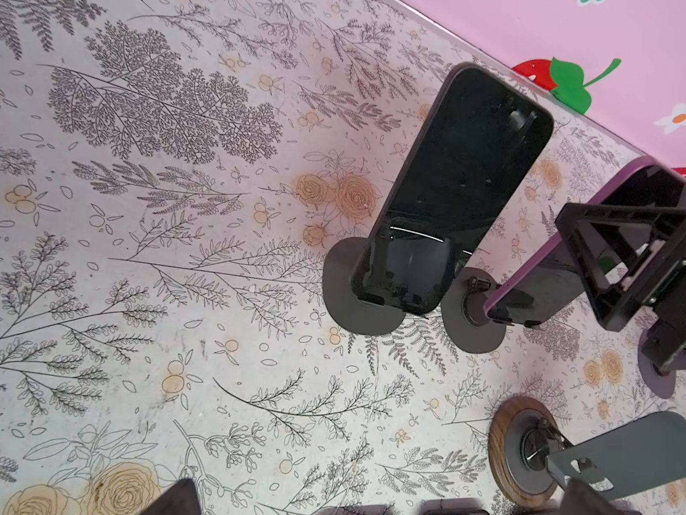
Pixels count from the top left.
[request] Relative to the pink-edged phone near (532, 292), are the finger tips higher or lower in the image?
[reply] lower
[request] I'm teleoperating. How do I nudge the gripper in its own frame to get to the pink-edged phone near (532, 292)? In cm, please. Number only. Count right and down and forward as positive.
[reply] (+12.8, +5.3, +20.8)
